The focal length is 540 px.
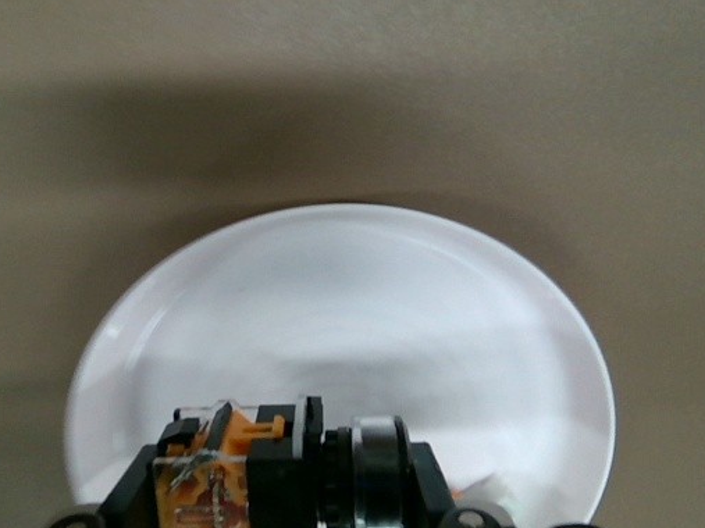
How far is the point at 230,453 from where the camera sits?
13.4 centimetres

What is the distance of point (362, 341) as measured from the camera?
0.595 feet

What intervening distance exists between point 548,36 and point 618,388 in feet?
0.413

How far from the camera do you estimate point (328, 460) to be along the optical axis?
0.135m

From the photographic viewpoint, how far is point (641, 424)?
20.7cm

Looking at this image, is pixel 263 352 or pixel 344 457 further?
pixel 263 352

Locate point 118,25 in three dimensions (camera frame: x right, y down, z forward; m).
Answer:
(-0.066, -0.067, 0.148)

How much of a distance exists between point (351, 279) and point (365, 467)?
0.061 m

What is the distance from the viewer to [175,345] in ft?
0.578

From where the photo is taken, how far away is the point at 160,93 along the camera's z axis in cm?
15.5

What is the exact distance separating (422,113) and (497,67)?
0.083 ft

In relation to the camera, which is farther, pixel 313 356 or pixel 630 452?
pixel 630 452

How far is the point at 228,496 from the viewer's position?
0.424 ft

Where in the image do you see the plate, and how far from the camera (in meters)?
(346, 293), 0.175 meters

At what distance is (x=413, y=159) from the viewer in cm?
16.8

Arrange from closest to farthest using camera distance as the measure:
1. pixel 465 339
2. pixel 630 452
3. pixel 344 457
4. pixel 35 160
pixel 344 457
pixel 35 160
pixel 465 339
pixel 630 452

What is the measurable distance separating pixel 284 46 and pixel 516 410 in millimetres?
145

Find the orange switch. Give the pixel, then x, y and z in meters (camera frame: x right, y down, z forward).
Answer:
(249, 489), at (-0.025, 0.055, 0.128)

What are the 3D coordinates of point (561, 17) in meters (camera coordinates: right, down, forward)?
(0.060, -0.071, 0.158)
